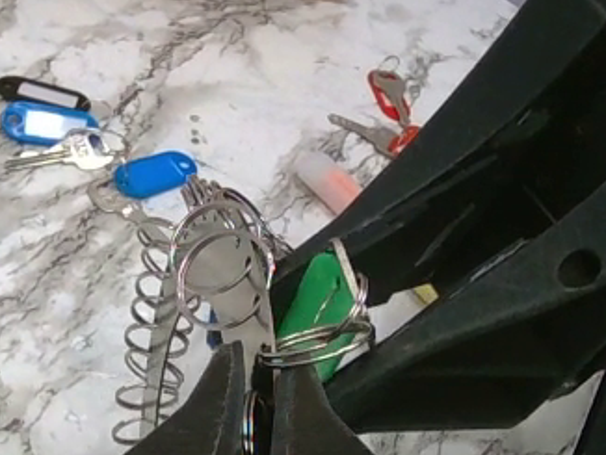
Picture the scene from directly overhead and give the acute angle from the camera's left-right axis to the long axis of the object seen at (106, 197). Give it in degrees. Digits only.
34

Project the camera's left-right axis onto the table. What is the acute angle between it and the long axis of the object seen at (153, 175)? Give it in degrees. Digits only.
43

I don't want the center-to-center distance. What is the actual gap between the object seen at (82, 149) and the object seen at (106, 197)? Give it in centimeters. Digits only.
0.9

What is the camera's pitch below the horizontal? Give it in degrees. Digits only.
45

